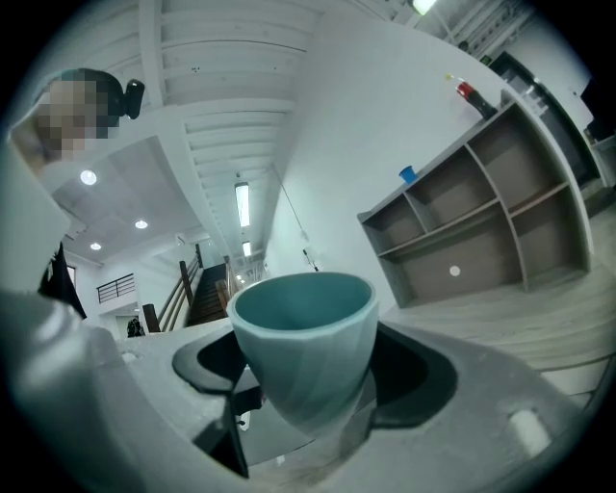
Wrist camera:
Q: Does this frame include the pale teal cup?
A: Yes
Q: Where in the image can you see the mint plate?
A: Not in this picture
